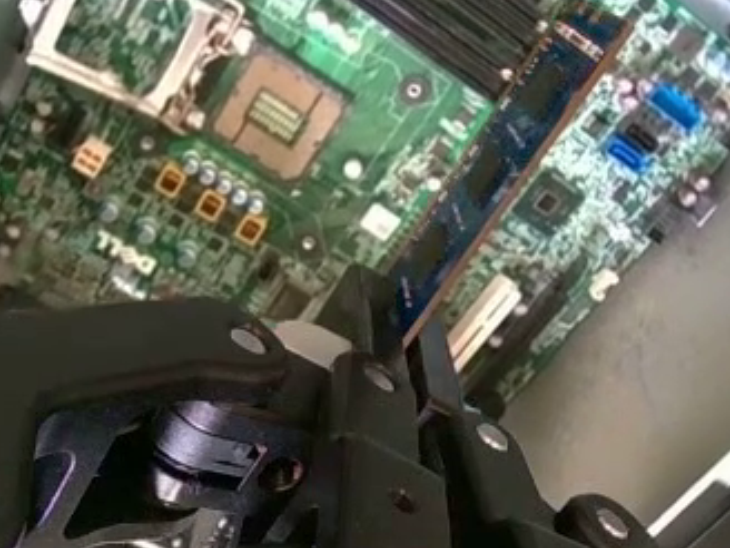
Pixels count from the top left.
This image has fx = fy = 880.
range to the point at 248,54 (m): 0.335
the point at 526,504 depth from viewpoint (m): 0.111
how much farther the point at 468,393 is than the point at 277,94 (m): 0.054
